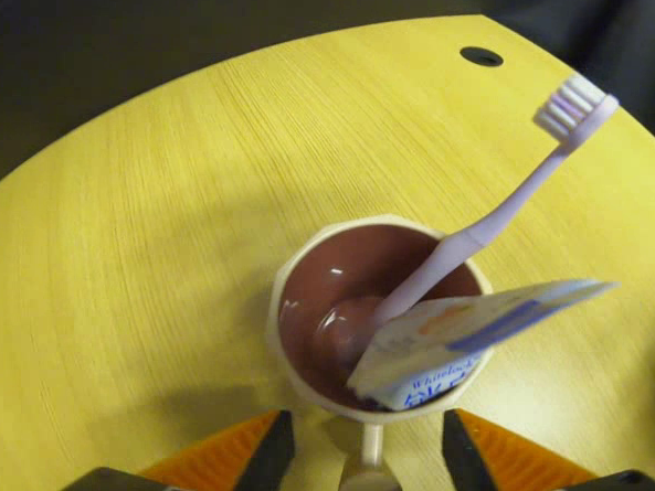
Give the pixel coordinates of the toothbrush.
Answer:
(490, 216)

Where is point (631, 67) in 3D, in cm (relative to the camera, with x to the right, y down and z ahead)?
(48.4, -35.4, 34.7)

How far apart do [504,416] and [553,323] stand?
7.6cm

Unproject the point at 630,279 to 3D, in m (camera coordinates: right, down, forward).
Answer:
(0.224, 0.026, 0.191)

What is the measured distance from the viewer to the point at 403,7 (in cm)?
32.4

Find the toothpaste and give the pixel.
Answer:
[457,343]

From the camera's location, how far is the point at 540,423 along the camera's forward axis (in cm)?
16.2

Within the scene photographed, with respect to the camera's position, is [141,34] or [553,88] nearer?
[141,34]

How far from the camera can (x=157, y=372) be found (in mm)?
192

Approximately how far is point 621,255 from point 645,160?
0.510 ft

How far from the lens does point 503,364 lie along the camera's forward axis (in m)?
0.18

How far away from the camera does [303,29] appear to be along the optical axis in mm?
318

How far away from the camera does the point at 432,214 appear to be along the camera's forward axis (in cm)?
22.9

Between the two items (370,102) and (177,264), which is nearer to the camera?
(177,264)

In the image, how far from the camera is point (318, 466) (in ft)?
0.54

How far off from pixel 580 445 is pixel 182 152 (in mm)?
380

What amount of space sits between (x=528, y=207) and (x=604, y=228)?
7.1 cm

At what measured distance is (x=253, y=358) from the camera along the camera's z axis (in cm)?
19.6

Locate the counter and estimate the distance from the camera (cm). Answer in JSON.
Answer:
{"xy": [109, 244], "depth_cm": 23.1}

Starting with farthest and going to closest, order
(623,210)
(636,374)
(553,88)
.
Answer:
(553,88)
(623,210)
(636,374)
